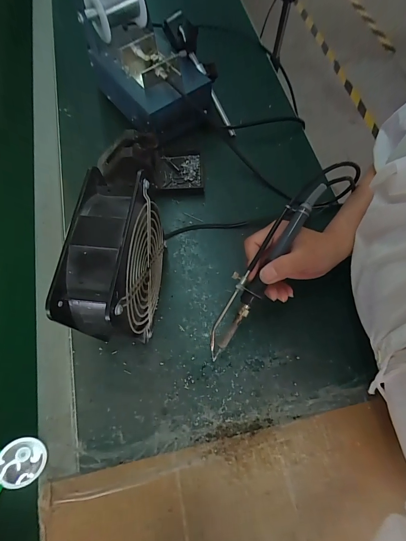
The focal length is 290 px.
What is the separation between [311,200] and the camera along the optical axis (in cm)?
28.6

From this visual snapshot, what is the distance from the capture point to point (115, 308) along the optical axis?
0.729 ft

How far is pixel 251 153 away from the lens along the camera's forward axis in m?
0.433

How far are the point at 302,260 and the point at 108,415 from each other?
26.9 cm

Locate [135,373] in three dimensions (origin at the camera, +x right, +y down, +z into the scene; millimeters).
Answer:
(-79, 121, 336)

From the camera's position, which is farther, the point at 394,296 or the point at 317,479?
the point at 317,479

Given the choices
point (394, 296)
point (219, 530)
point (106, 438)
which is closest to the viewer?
point (394, 296)

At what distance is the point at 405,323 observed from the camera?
240mm

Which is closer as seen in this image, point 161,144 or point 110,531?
point 110,531

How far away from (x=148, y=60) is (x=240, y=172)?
0.606ft

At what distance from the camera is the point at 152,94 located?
37.3 cm

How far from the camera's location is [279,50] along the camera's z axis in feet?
2.693

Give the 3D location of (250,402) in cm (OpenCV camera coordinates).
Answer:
(5.4, 14.9, 32.1)

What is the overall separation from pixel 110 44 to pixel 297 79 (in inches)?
33.43

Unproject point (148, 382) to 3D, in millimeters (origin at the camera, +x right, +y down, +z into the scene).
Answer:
(-63, 130, 332)

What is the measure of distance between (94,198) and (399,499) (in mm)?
407

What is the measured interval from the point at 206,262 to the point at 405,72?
1.210 metres

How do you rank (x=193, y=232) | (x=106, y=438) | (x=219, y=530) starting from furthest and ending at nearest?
(x=193, y=232) → (x=106, y=438) → (x=219, y=530)

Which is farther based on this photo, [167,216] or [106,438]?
[167,216]

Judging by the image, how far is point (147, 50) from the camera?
361 mm

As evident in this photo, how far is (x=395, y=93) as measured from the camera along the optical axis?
1.070 m

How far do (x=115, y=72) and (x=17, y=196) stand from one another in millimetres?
442

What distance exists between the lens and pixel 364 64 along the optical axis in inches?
40.98
